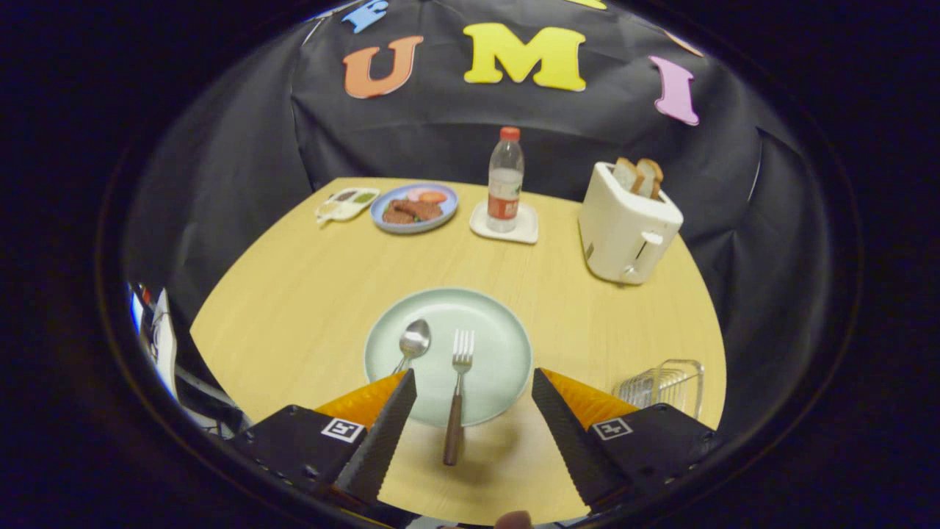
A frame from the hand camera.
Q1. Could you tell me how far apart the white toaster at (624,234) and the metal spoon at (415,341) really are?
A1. Around 34.0 centimetres, point to point.

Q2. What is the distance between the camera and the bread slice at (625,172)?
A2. About 32.5 centimetres from the camera.

